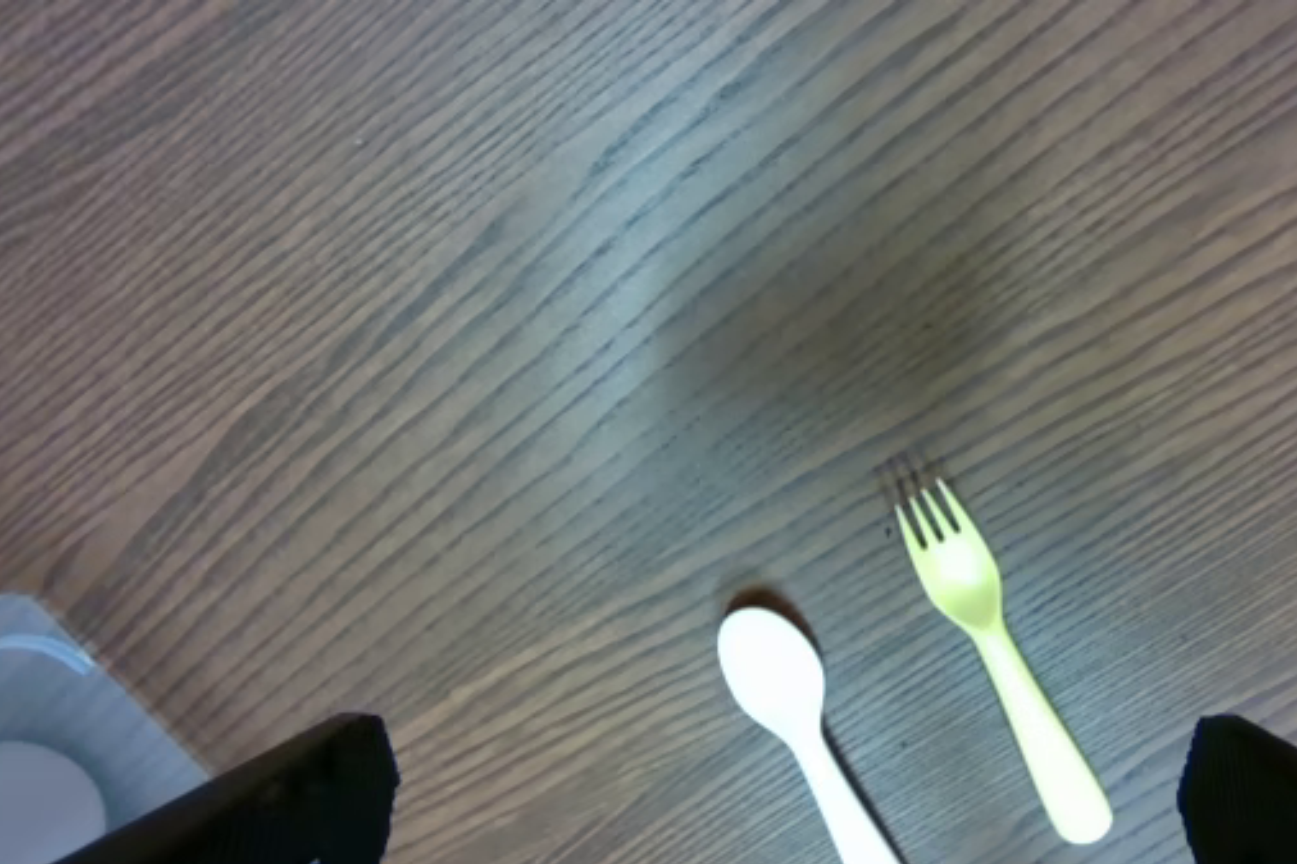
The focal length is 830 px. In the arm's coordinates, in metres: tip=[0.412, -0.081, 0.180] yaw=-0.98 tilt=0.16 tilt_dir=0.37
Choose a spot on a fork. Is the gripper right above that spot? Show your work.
Fork: at (954, 565)
Where the gripper would land: (758, 411)
Offset right in the picture ≈ 0.066 m
Offset up in the picture ≈ -0.052 m
Picture right, in the arm's axes = (cos(yaw), sin(yaw)) = (cos(-0.98), sin(-0.98)) = (0.557, -0.830)
Picture up, in the arm's axes = (-sin(yaw), cos(yaw)) = (0.830, 0.557)
Move = offset right × picture right + offset up × picture up = 0.066 × (0.557, -0.830) + (-0.052) × (0.830, 0.557) = (-0.006, -0.084) m
New position = tip + move = (0.412, -0.081) + (-0.006, -0.084) = (0.406, -0.165) m
Length of the move = √((-0.006)² + (-0.084)²) = 0.084 m
Lined up (within 0.02 m)? 0.084 ≥ 0.02, so no
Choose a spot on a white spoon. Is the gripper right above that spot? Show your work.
White spoon: at (767, 655)
Where the gripper would land: (758, 411)
Offset right in the picture ≈ 0.003 m
Offset up in the picture ≈ -0.087 m
Picture right, in the arm's axes = (cos(yaw), sin(yaw)) = (cos(-0.98), sin(-0.98)) = (0.557, -0.830)
Picture up, in the arm's axes = (-sin(yaw), cos(yaw)) = (0.830, 0.557)
Move = offset right × picture right + offset up × picture up = 0.003 × (0.557, -0.830) + (-0.087) × (0.830, 0.557) = (-0.071, -0.051) m
New position = tip + move = (0.412, -0.081) + (-0.071, -0.051) = (0.341, -0.132) m
Length of the move = √((-0.071)² + (-0.051)²) = 0.087 m
Lined up (within 0.02 m)? 0.087 ≥ 0.02, so no
